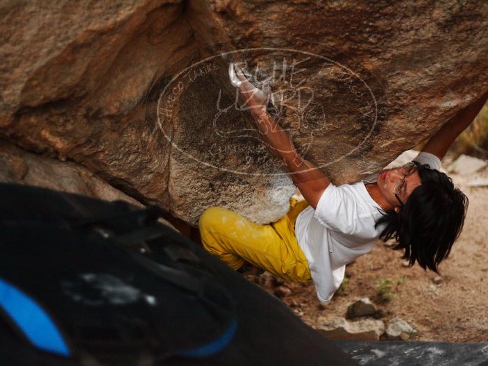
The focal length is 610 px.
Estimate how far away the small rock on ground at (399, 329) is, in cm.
287.3
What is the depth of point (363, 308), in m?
3.01
